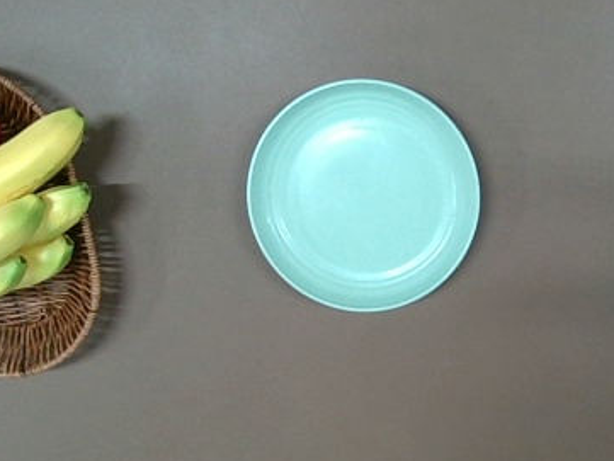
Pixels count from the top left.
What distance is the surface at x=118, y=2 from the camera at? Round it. 59 cm
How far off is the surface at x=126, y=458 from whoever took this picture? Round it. 68 cm
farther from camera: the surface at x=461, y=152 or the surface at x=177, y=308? the surface at x=177, y=308
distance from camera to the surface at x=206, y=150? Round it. 60 cm
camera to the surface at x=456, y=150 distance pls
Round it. 55 cm
